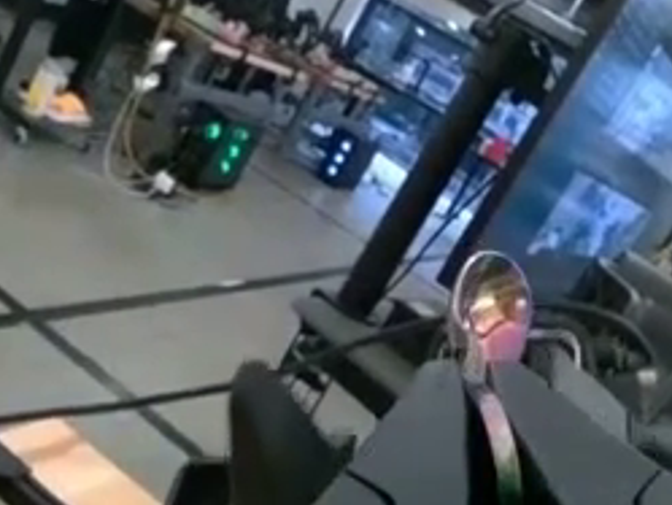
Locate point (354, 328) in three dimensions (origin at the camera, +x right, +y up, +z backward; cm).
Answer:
(2.4, -9.2, -107.1)

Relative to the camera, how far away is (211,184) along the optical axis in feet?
17.355

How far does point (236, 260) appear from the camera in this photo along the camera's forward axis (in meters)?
4.491

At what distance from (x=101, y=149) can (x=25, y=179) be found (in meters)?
1.019

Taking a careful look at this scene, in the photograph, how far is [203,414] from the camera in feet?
9.498

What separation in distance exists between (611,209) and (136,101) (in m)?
4.194

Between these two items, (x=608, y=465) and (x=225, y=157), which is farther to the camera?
(x=225, y=157)

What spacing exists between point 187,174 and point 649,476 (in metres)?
5.183

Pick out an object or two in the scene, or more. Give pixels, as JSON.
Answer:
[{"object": "spoon", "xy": [489, 317]}]

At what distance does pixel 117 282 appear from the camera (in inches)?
138.74

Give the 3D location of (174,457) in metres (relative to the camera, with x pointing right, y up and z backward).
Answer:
(-0.469, -0.598, -2.591)

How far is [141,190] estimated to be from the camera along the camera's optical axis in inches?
188.01

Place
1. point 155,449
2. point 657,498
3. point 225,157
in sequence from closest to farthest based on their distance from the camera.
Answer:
1. point 657,498
2. point 155,449
3. point 225,157

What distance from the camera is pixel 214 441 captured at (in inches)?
109.82

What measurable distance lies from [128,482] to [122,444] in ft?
5.907

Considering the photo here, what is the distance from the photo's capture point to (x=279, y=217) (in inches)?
221.63

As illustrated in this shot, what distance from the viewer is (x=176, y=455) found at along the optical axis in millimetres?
2616

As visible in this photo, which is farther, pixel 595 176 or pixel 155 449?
pixel 155 449
